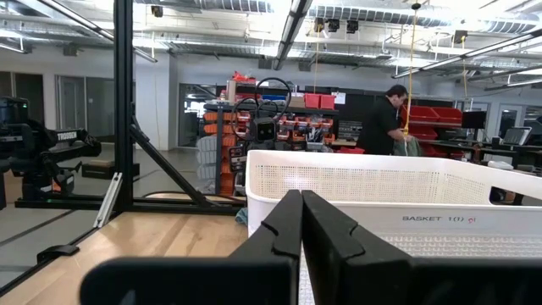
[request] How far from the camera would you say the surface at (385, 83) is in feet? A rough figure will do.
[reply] 16
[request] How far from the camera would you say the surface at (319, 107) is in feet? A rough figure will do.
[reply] 7
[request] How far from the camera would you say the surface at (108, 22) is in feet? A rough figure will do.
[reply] 13
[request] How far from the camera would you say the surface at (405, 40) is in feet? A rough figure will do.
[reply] 14
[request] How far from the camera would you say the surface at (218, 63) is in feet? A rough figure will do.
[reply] 16
